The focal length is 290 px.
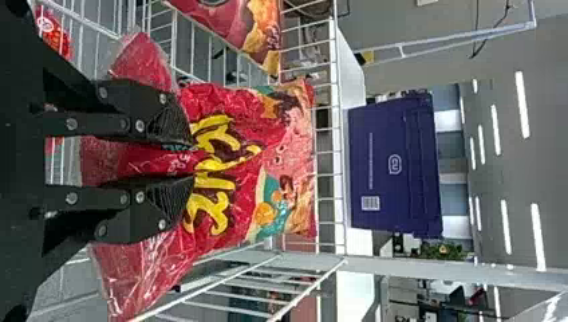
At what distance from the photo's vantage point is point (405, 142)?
3.582 ft

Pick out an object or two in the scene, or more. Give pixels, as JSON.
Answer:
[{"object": "red bag", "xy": [228, 154]}]

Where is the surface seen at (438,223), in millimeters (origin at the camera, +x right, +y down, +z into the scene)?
(514, 217, 988)

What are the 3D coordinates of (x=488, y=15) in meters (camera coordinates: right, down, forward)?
(1.200, -0.866, 1.729)

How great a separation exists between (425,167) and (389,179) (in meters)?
0.14

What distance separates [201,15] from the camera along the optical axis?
0.24 meters

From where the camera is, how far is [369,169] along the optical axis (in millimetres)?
1156

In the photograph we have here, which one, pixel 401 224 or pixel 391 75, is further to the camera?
pixel 391 75

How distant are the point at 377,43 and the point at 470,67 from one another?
2.522 ft

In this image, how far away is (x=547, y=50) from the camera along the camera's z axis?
6.240 ft

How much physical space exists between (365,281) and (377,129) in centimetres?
67.4

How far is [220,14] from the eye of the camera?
25.3 centimetres

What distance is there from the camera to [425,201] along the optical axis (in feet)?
3.36

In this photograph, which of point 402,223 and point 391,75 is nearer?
point 402,223

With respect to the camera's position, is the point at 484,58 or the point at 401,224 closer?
the point at 401,224

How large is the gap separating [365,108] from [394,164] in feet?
0.86

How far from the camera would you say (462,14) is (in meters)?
1.80

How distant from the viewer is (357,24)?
6.987ft
